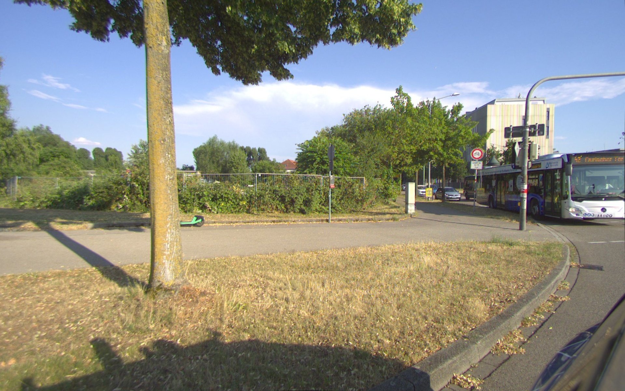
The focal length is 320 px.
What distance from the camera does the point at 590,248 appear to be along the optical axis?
820 cm

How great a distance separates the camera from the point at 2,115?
78.3ft

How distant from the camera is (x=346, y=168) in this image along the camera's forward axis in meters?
19.4

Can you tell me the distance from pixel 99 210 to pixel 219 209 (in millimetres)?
6663

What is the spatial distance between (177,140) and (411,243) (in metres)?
6.03

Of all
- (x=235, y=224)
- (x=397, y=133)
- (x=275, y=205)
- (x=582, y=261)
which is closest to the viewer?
(x=582, y=261)

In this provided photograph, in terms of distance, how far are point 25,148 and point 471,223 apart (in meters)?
32.6

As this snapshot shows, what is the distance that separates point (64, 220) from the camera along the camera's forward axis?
10.4 meters

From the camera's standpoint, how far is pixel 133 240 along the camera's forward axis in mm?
7164

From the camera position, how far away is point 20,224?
921 cm

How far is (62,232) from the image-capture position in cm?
812

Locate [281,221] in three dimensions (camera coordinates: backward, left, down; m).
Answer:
(-11.13, 0.93, 1.00)

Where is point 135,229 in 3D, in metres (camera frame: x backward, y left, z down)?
(-8.70, 4.66, 0.99)

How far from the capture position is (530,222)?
45.5 feet

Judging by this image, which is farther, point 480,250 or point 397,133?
point 397,133

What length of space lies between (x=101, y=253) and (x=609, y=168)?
1769 centimetres

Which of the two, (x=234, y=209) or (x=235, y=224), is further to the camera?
(x=234, y=209)

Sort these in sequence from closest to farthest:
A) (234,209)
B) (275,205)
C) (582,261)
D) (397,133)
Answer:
(582,261) < (234,209) < (275,205) < (397,133)

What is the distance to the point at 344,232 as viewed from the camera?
31.1 feet

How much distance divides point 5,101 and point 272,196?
23381 mm

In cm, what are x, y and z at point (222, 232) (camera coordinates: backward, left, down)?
(-883, 236, 106)

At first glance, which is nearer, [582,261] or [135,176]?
[582,261]

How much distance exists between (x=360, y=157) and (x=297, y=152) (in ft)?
13.9
